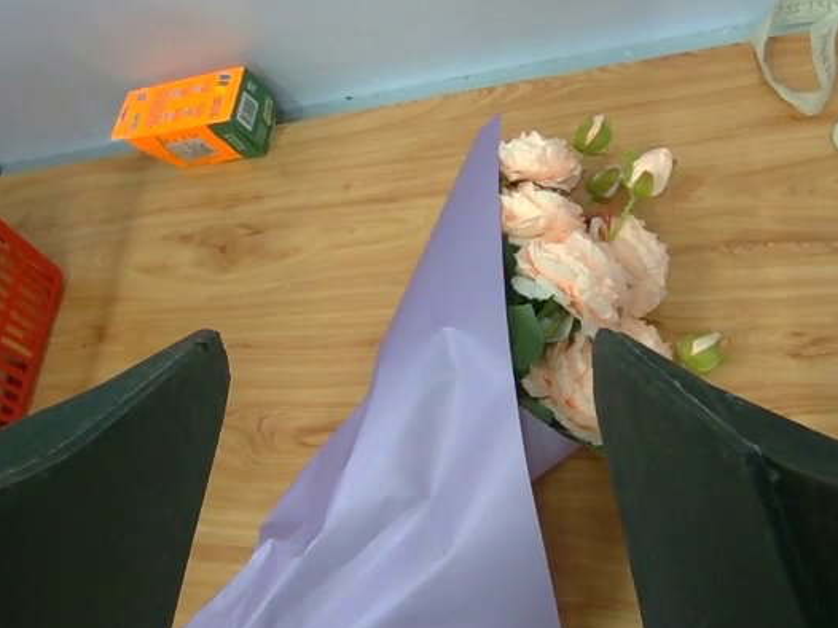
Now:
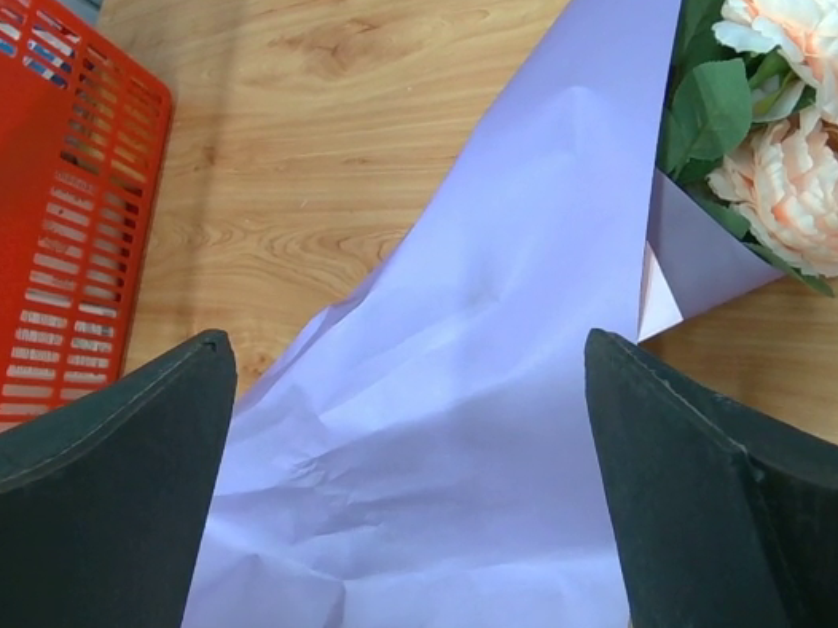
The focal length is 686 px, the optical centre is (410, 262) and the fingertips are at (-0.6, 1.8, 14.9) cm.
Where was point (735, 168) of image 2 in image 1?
[538, 373]
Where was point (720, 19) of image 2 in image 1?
[515, 275]
